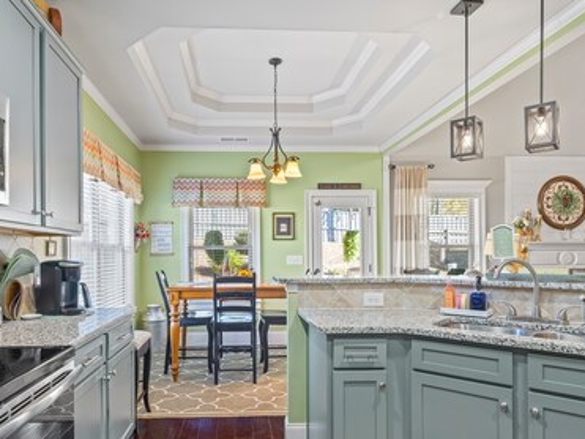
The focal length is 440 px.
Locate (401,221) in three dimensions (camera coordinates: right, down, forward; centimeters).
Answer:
(145, 5, 615)

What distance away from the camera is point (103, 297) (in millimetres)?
4029

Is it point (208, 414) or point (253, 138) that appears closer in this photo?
point (208, 414)

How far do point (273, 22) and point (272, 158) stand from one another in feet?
10.7

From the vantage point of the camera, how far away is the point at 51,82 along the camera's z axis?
2.23m

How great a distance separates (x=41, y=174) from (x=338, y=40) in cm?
261

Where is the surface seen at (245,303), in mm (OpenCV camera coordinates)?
(-545, 955, 4844)

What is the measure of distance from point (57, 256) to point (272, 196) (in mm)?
3415

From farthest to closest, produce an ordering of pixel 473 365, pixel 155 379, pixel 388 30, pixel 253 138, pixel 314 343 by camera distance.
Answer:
1. pixel 253 138
2. pixel 155 379
3. pixel 388 30
4. pixel 314 343
5. pixel 473 365

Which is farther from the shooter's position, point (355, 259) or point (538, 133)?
point (355, 259)

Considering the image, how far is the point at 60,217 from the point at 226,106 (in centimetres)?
303

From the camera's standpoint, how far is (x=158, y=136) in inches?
214

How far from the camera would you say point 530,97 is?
16.7 ft

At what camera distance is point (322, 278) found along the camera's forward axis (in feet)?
9.24

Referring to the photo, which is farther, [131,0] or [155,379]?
[155,379]

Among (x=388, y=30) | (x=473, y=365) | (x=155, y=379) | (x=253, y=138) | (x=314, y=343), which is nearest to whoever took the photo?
(x=473, y=365)

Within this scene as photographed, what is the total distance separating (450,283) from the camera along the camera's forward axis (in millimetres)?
2711

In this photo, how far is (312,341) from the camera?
8.07ft

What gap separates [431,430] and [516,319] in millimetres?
775

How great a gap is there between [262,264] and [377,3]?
386cm

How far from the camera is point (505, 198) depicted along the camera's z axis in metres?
6.60

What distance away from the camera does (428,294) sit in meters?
2.80

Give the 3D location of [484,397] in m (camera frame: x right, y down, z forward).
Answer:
(0.81, 0.76, 1.92)
